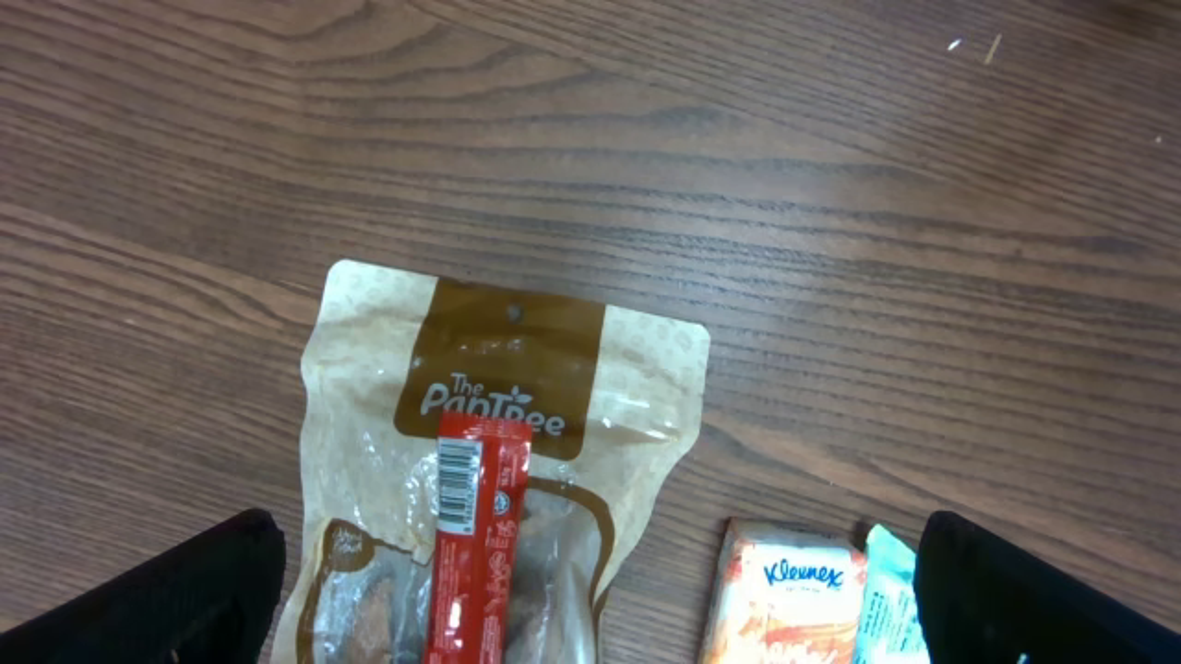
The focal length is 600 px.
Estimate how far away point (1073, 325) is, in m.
0.251
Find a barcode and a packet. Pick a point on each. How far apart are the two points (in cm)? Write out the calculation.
Barcode: at (456, 450), depth: about 21.2 cm
Packet: at (788, 589), depth: about 22.3 cm
Offset across the image: about 13.3 cm
Depth offset = 22.3 - 21.2 = 1.1 cm
Distance = sqrt(offset across the image^2 + depth offset^2) = sqrt(13.3^2 + 1.1^2) = 13.3 cm
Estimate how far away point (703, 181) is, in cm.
24.6
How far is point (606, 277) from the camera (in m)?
0.245
